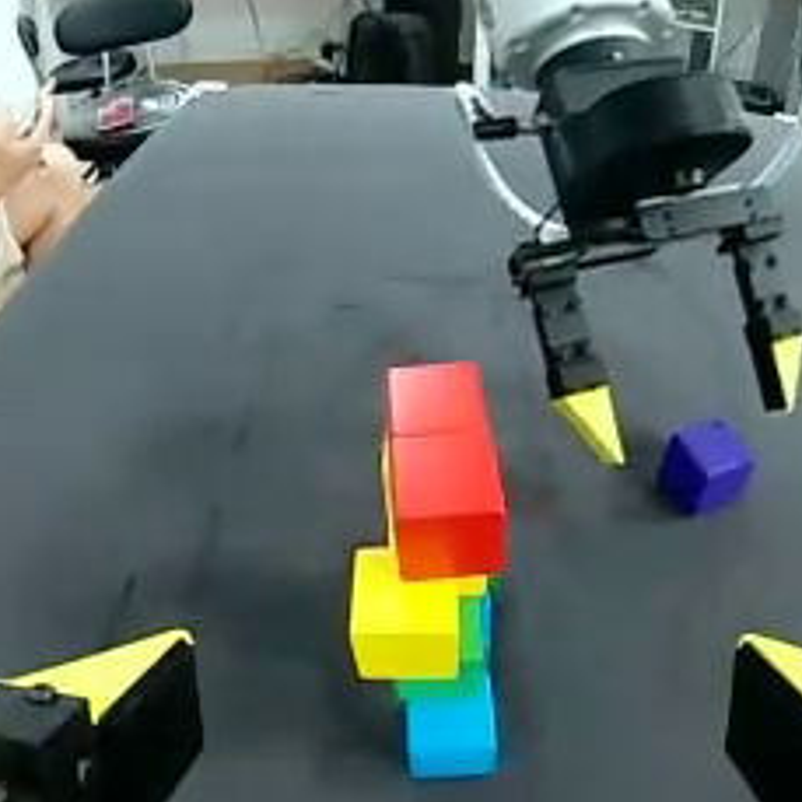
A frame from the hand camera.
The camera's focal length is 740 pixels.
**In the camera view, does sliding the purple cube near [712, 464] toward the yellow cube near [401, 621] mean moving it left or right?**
Left.

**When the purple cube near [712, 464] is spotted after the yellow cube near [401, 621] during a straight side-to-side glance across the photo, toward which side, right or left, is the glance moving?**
Right.

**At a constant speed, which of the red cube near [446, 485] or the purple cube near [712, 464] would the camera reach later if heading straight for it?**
The purple cube.

